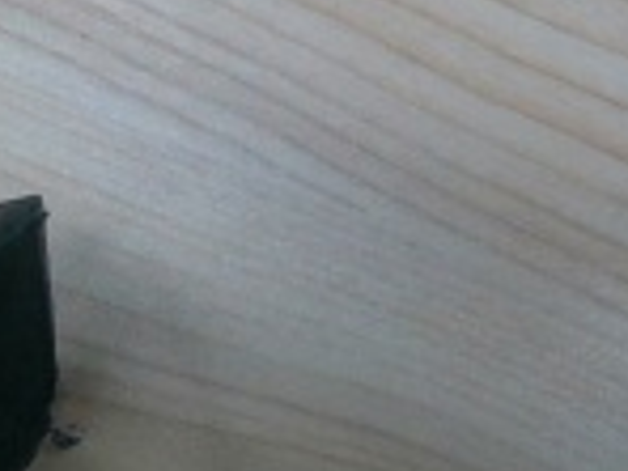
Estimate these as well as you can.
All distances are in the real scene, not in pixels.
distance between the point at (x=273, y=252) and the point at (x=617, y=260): 0.041 meters
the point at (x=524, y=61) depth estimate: 0.122 meters
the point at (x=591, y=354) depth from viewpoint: 0.105 meters
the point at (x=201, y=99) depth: 0.120 meters
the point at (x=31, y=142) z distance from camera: 0.118 meters
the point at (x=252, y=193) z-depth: 0.114 meters
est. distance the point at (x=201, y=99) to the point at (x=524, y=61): 0.043 meters
